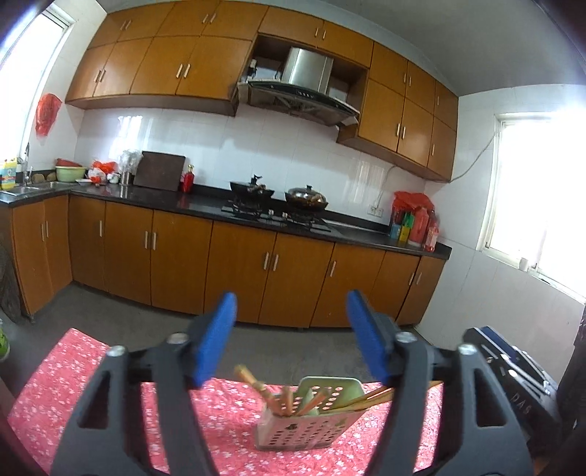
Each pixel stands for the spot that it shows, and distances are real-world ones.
Measured point to point, the spot at (374, 71) and the spot at (455, 156) are 1.12 meters apart.
In this image, the depth of the spot at (253, 295) is roughly 1.40 meters.
Between the spot at (455, 156) and the spot at (299, 78), the one lying at greater depth is the spot at (455, 156).
The distance from the spot at (299, 78) to the spot at (106, 159) is 1.78 meters.
